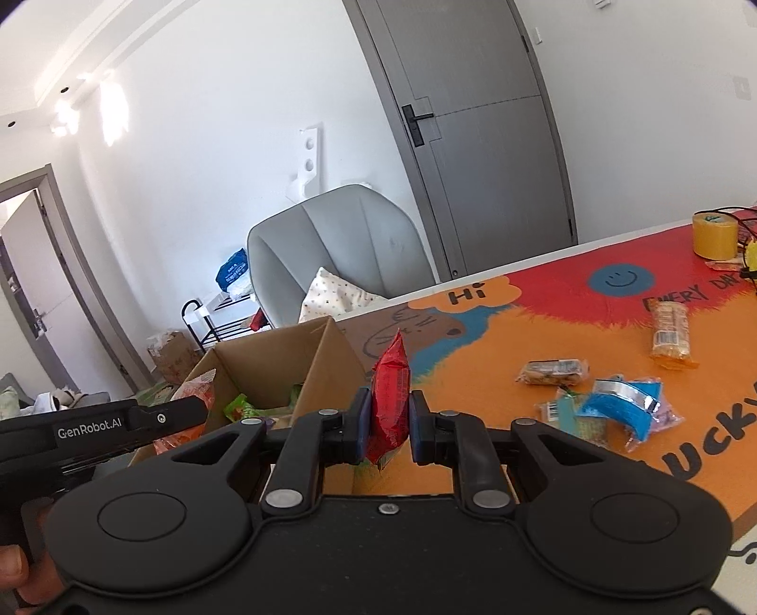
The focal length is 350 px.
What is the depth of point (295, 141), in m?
1.724
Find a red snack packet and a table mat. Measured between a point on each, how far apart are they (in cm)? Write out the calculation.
Red snack packet: at (391, 402), depth ≈ 12.3 cm
Table mat: at (478, 374), depth ≈ 34.4 cm
Offset across the image ≈ 9.4 cm
Depth offset = 34.4 - 12.3 = 22.1 cm
Distance = √(offset across the image² + depth offset²) = √(9.4² + 22.1²) = 24.0 cm
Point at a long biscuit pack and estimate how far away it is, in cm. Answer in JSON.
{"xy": [670, 331], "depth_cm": 24.8}
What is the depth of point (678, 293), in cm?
31.9
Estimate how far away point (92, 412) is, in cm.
10.1
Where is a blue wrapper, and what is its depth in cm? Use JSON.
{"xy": [620, 402], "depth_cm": 19.4}
